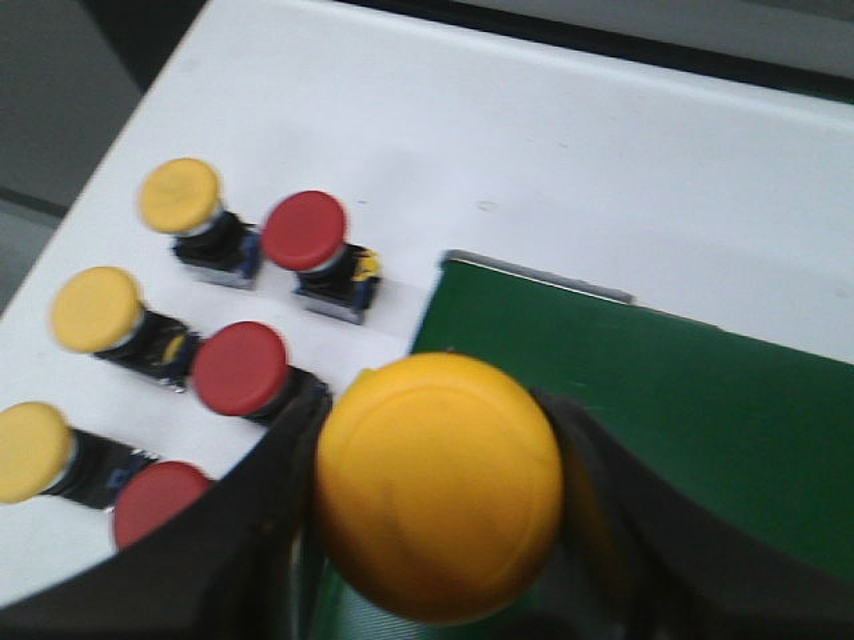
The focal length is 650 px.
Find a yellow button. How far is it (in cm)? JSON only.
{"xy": [441, 487], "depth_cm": 9.7}
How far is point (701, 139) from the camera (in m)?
0.362
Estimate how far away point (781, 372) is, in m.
0.240
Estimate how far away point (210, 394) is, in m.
0.253
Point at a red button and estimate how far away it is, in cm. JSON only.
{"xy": [164, 487], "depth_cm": 24.1}
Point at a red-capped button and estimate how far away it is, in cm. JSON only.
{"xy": [307, 226], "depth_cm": 27.8}
